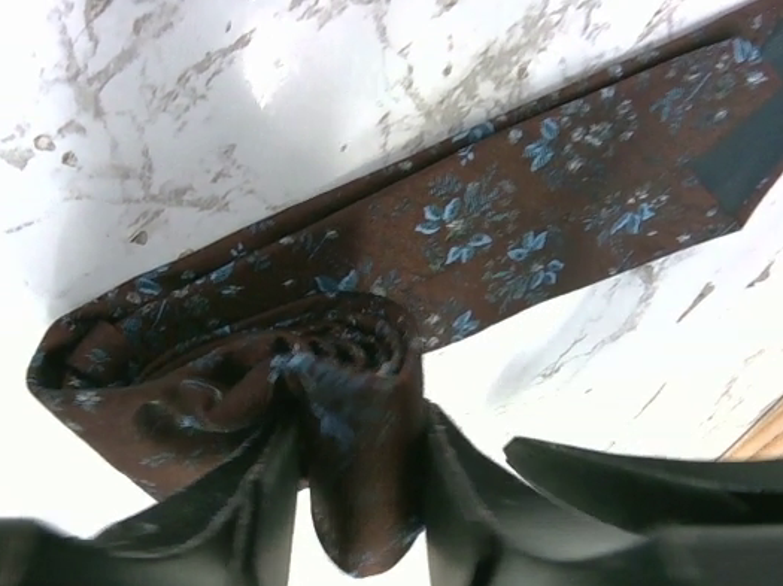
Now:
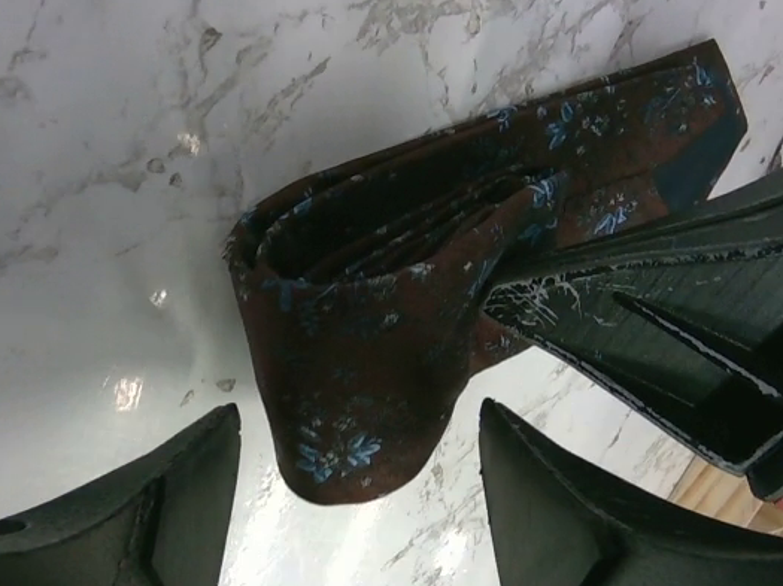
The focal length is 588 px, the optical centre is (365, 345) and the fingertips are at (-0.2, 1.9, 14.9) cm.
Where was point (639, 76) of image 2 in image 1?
[651, 67]
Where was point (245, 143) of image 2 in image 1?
[151, 122]
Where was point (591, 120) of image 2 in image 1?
[584, 130]
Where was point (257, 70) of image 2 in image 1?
[161, 42]
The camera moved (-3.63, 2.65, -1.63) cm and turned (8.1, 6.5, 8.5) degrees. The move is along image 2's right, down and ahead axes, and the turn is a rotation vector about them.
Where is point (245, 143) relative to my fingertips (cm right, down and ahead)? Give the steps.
Match in image 1: (151, 122)
Lens distortion: small
Corrected for the turn = (151, 122) rotated by (-8.1, -6.5, -8.5) degrees = (57, 243)
Parallax in x = 57 - 245 = -188 px
Pixels from centre = 57 - 365 = -308 px
Depth = (focal length · move right - pixels from centre · move ahead) / parallax = (588 · (-3.63) - (-308) · (-1.63)) / (-188) = (-2134.44 - 502.04) / (-188) = -2636.48 / (-188) = 14.0 cm
Right of the camera = (x - centre x) · depth / focal length = (245 - 365) · 14.0 / 588 = -2.9 cm
Down from the camera = (y - centre y) · depth / focal length = (143 - 345) · 14.0 / 588 = -4.8 cm
From the fingertips = (right, down, depth) - fingertips = (-2.9, -4.8, 14.0) - (-0.2, 1.9, 14.9) = (-2.7, -6.7, -0.9) cm
Between the fingers? no
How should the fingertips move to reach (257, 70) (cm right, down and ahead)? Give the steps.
Match in image 1: (161, 42)
Lens distortion: small
Corrected for the turn = (161, 42) rotated by (-8.1, -6.5, -8.5) degrees = (60, 166)
Parallax in x = 60 - 257 = -197 px
Pixels from centre = 60 - 365 = -305 px
Depth = (focal length · move right - pixels from centre · move ahead) / parallax = (588 · (-3.63) - (-305) · (-1.63)) / (-197) = (-2134.44 - 497.15) / (-197) = -2631.59 / (-197) = 13.4 cm
Right of the camera = (x - centre x) · depth / focal length = (257 - 365) · 13.4 / 588 = -2.5 cm
Down from the camera = (y - centre y) · depth / focal length = (70 - 345) · 13.4 / 588 = -6.3 cm
From the fingertips = (right, down, depth) - fingertips = (-2.5, -6.3, 13.4) - (-0.2, 1.9, 14.9) = (-2.3, -8.2, -1.5) cm
Between the fingers? no
